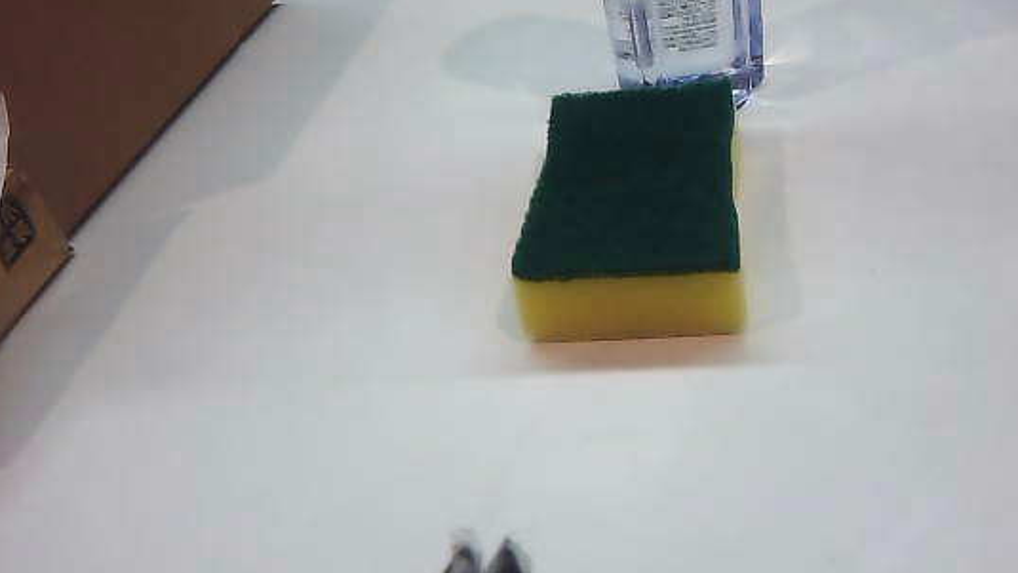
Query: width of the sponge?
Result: 6.6 cm
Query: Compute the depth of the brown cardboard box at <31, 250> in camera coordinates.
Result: 34.4 cm
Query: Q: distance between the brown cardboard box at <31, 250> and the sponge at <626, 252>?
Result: 24.5 cm
